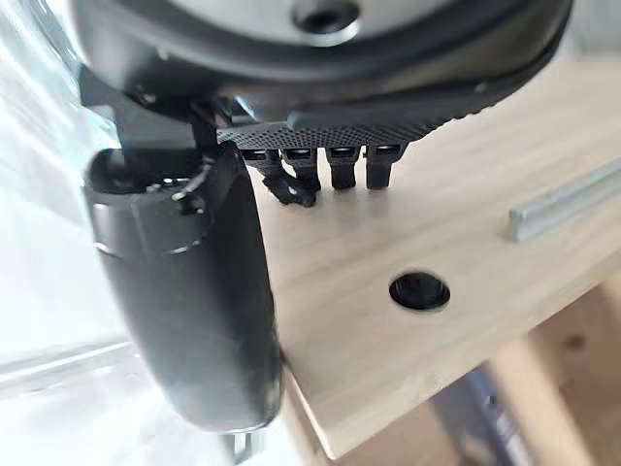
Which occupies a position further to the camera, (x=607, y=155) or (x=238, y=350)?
(x=607, y=155)

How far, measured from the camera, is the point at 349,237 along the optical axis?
0.123m

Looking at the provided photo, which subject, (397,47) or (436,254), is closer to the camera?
(397,47)

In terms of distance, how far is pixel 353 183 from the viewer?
153 mm

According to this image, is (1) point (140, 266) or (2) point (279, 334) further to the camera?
(2) point (279, 334)

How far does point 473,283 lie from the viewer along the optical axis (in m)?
0.098

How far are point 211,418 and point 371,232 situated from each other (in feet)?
0.284

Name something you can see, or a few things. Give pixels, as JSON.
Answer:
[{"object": "metal handle", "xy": [563, 199]}, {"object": "black keyhole", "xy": [419, 289]}]

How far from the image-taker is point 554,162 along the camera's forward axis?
0.137 meters

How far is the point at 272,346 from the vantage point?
76mm

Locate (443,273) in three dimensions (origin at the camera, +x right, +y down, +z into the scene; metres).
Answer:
(0.047, 0.011, 0.103)

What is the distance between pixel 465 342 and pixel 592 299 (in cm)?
13.5

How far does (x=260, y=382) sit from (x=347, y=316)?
0.109 feet

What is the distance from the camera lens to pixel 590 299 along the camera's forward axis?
161 millimetres

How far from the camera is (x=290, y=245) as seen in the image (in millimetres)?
123

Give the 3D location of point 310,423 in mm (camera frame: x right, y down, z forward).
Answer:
(0, 50, 82)

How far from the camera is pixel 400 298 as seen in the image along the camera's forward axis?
3.84 inches

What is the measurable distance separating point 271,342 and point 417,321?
0.151 ft
